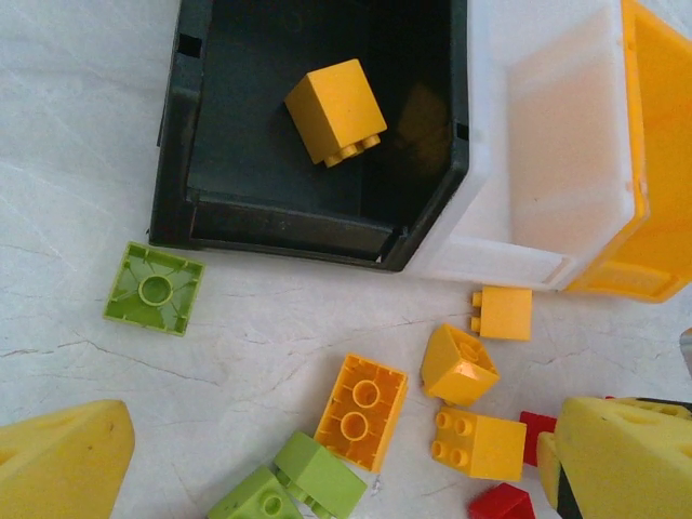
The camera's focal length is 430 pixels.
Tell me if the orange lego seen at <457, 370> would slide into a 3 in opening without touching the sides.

Yes.

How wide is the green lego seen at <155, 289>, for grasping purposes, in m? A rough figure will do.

0.03 m.

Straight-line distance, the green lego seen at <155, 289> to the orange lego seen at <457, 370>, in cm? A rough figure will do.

16 cm.

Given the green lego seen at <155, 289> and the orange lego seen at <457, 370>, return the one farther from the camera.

The orange lego.

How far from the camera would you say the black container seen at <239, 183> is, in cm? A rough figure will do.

21 cm.

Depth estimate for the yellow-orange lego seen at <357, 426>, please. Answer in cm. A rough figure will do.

20 cm.

